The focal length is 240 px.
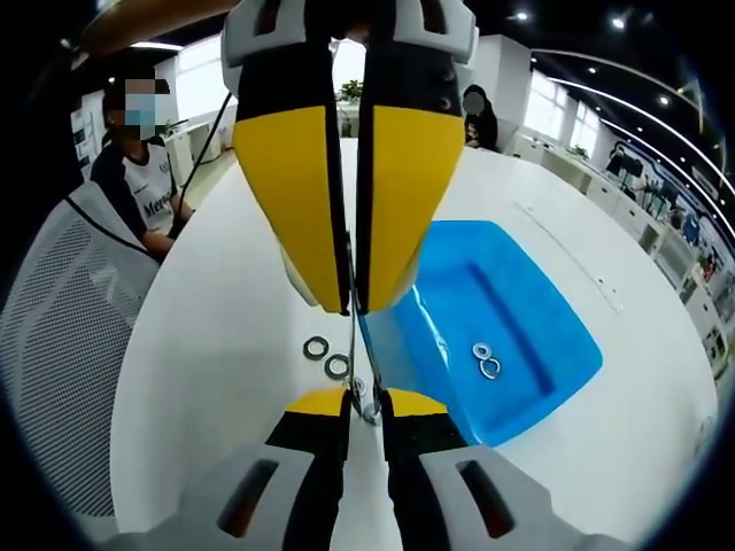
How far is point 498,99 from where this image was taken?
273.1 cm

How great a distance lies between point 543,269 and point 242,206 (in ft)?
1.404

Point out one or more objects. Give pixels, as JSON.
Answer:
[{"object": "tweezers", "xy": [353, 356]}]

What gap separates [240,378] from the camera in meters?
0.141

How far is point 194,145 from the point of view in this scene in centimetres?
266.8

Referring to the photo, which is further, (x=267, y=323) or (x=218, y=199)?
(x=218, y=199)

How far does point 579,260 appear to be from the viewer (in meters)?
0.278

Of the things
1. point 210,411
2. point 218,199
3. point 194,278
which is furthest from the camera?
point 218,199

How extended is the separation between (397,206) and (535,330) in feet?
0.600

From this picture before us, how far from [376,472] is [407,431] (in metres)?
0.069

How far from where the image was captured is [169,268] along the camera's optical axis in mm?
213

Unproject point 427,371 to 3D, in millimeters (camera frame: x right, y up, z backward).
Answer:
(35, -55, -138)

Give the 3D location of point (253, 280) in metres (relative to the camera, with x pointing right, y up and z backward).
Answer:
(-0.109, 0.000, -0.209)

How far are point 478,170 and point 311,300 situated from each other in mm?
613

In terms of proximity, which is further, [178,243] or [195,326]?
[178,243]

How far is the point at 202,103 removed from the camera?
8.436ft

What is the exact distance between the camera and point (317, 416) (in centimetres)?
7.8

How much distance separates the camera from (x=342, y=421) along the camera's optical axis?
7.7 centimetres
